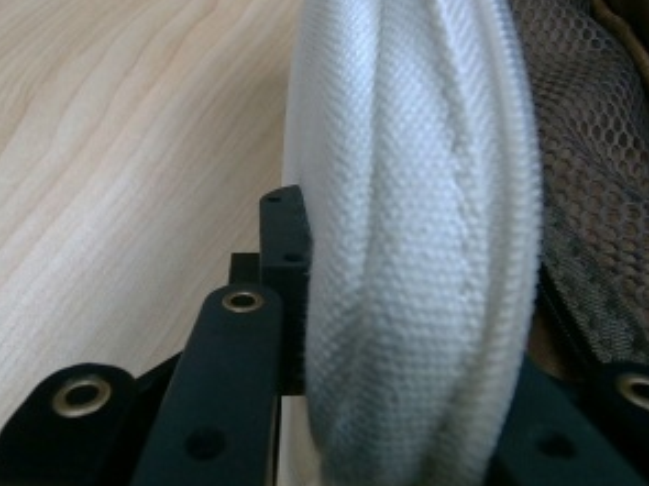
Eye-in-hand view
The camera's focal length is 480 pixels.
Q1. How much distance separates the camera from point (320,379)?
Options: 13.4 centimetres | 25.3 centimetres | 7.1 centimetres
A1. 7.1 centimetres

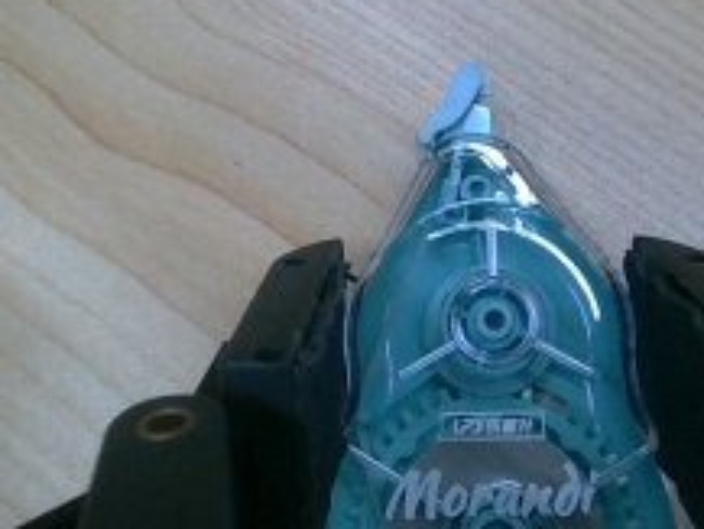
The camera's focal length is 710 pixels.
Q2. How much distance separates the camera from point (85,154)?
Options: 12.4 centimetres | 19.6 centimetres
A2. 12.4 centimetres

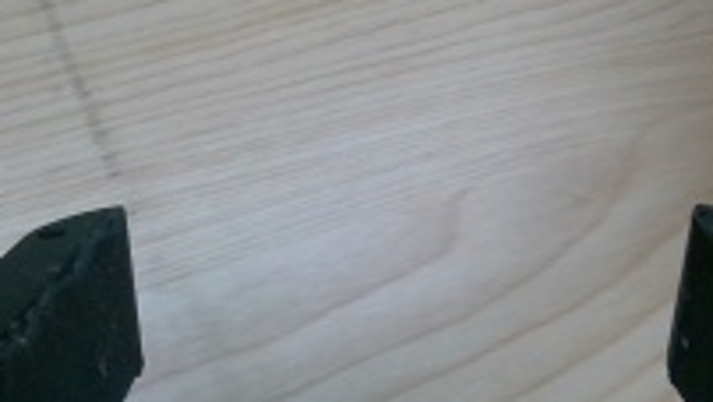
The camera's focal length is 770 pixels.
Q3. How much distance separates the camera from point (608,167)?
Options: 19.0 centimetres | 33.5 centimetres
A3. 19.0 centimetres

